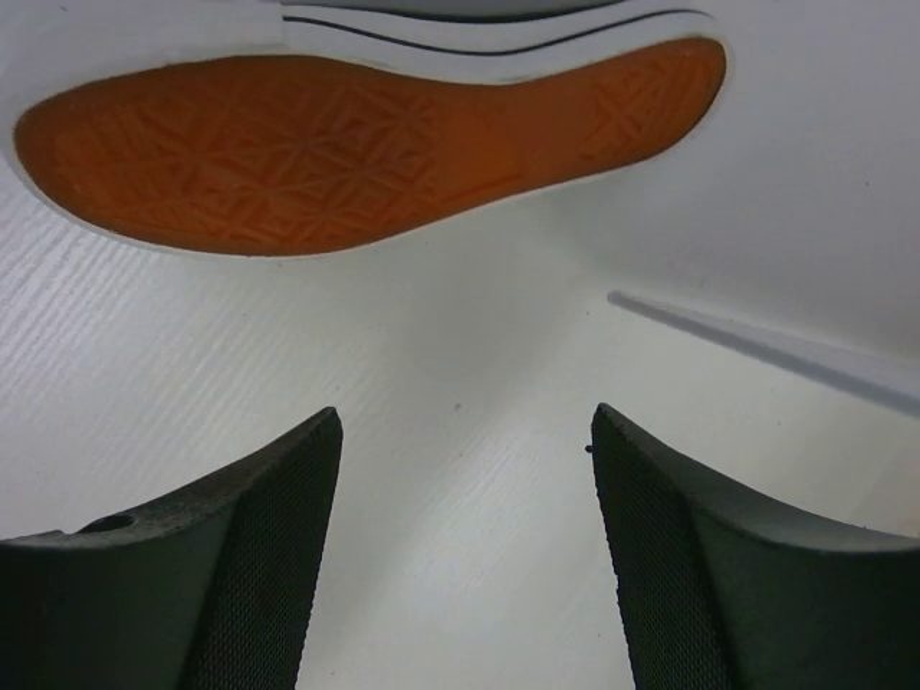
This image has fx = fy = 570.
The separation between the fingertips and the outsole seen at (253, 154) measures 103 mm.
